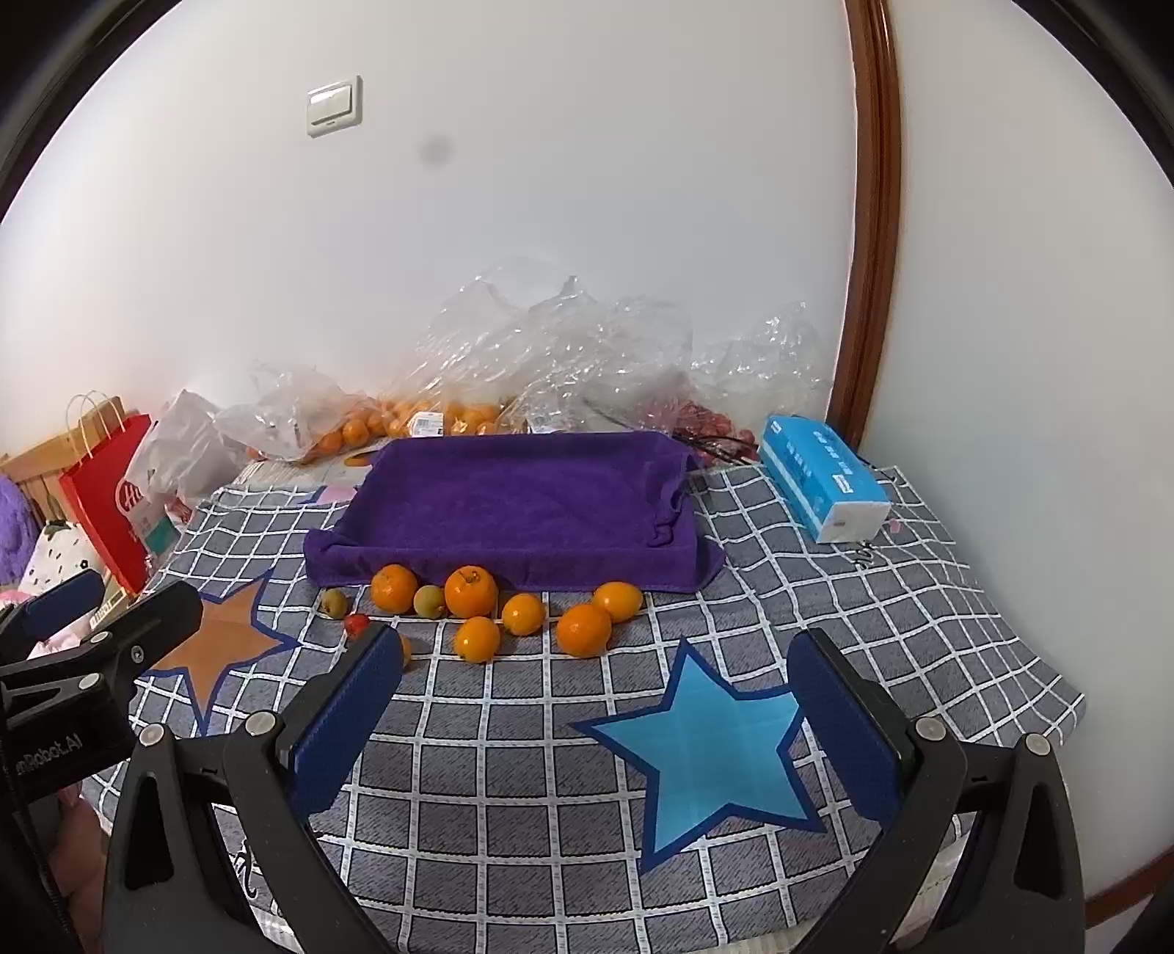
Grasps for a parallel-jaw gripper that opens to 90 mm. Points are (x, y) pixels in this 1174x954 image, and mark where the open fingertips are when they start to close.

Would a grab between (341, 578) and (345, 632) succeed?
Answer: No

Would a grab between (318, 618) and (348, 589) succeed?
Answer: Yes

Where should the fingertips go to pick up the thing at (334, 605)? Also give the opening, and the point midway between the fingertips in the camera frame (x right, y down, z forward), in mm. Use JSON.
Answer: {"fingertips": [[316, 618], [354, 589]], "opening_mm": 45, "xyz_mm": [-222, 89, 333]}

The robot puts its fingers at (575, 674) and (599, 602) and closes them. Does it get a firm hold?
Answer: No

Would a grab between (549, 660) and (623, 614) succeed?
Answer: No

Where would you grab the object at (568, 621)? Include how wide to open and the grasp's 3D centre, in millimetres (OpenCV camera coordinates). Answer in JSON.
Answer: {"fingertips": [[544, 640], [623, 638]], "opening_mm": 57, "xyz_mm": [-9, 102, 320]}

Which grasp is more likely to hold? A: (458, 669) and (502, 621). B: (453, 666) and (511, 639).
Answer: B

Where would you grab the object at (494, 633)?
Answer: [[435, 634], [528, 658]]

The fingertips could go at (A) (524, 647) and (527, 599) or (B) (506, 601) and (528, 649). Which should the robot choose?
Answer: A

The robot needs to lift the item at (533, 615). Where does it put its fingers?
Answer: [[525, 591], [532, 654]]

